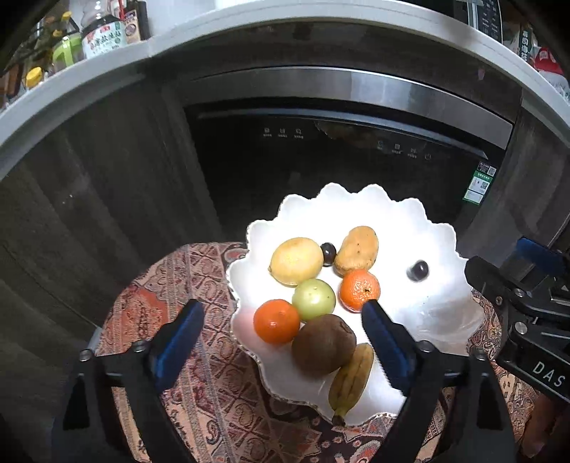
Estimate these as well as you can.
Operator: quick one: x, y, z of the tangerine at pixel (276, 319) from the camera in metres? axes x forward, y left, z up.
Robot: (0.194, 0.006, -0.071)
